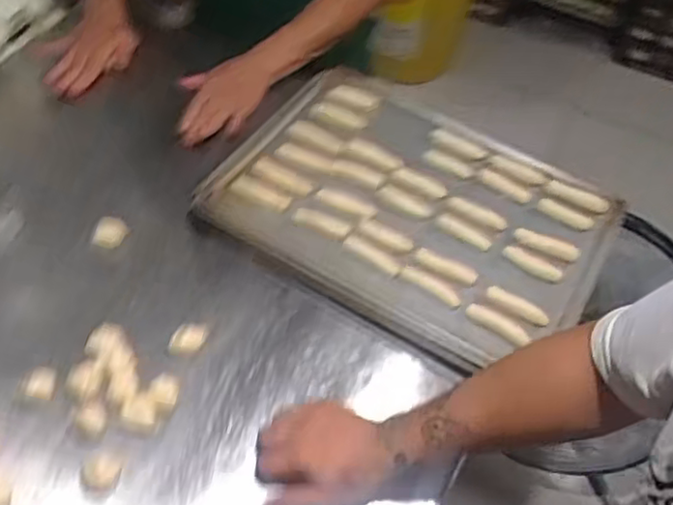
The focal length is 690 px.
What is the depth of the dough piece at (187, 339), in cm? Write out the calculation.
Edge pixels: (169, 339), (206, 339)
True size: about 4.3 cm
Size in the image = 206 - 169 = 37 px
Distance from the camera = focal length * true size / size in the image = 690 * 4.3 / 37 = 80.2 cm
